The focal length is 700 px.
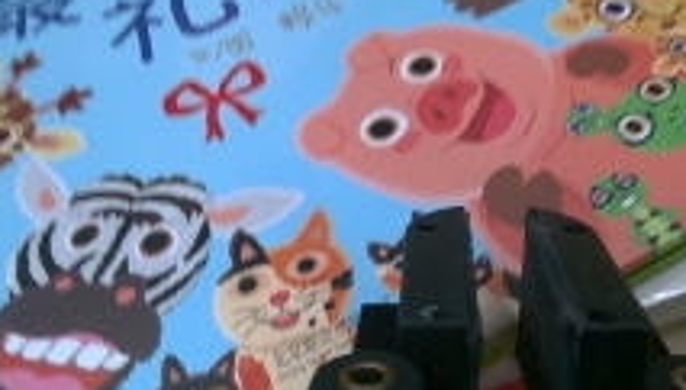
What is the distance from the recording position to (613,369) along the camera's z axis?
2.57 inches

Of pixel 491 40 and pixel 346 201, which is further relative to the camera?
pixel 491 40

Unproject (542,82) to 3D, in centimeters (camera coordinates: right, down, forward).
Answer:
(3.9, -2.2, 13.4)

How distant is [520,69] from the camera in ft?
0.453

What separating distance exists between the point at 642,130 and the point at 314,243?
60mm

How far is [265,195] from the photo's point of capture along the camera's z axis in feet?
0.426

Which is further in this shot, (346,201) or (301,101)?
(301,101)

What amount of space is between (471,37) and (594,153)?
1.79 inches

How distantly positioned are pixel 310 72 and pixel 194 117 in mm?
26

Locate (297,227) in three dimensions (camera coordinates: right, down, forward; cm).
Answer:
(-0.7, 0.6, 12.1)

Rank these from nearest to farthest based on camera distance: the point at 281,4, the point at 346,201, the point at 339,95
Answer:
the point at 346,201, the point at 339,95, the point at 281,4

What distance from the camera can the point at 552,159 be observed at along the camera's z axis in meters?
0.118

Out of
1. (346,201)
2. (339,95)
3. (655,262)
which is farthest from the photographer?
(339,95)

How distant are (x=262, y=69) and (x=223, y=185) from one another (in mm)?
37

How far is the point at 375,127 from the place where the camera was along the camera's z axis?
0.446ft

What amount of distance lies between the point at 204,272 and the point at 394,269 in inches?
1.27

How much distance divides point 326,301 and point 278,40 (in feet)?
0.260

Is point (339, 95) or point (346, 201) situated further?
point (339, 95)

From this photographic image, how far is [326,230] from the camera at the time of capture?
119 millimetres

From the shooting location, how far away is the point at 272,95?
152mm

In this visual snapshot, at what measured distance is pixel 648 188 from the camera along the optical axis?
0.354ft

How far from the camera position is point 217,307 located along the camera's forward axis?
0.112 meters

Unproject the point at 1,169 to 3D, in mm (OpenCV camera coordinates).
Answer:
(-70, -5, 155)
